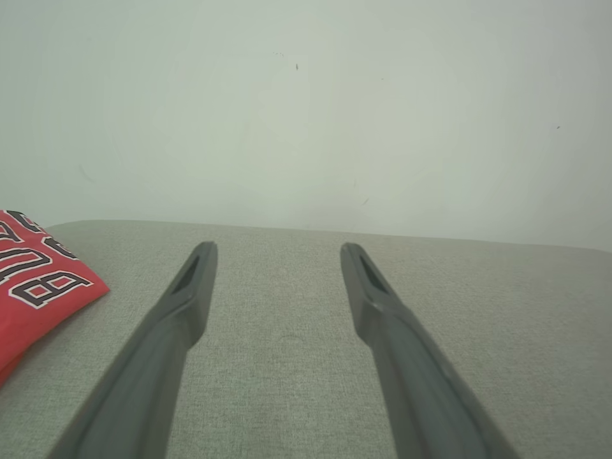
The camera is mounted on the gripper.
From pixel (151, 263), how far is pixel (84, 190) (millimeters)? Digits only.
374
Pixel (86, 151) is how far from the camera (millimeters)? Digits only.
549
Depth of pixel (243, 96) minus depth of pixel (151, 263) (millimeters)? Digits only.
223
